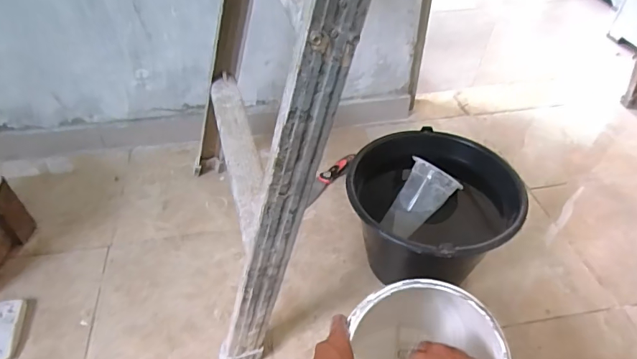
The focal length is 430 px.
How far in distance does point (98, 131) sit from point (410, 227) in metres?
0.75

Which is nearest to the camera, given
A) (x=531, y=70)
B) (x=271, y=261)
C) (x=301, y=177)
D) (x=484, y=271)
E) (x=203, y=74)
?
(x=301, y=177)

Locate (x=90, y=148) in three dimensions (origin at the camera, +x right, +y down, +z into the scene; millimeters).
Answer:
(-534, -73, 992)

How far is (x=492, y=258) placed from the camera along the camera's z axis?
799mm

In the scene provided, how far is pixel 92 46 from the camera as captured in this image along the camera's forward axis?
86.5 centimetres

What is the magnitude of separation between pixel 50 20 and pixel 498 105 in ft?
3.49

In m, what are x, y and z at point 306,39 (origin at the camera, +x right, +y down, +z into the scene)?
(-0.011, -0.121, 0.377)

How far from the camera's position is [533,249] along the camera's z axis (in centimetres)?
81.9

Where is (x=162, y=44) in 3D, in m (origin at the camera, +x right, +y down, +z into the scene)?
(-0.324, -0.279, 0.891)

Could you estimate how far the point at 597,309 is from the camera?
0.73m

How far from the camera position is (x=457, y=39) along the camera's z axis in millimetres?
1574

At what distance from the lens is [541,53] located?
1512mm

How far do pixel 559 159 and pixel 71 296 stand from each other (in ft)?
3.45

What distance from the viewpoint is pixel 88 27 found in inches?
33.02

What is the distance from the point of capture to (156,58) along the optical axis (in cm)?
90.9

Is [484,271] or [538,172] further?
[538,172]

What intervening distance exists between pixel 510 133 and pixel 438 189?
508 mm

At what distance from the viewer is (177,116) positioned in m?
1.00

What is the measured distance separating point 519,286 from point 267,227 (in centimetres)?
50.8

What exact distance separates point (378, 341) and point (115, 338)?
423 millimetres

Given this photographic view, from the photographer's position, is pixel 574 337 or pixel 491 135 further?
pixel 491 135

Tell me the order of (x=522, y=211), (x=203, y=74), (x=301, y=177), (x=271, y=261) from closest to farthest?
1. (x=301, y=177)
2. (x=271, y=261)
3. (x=522, y=211)
4. (x=203, y=74)

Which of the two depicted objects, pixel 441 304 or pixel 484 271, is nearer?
pixel 441 304
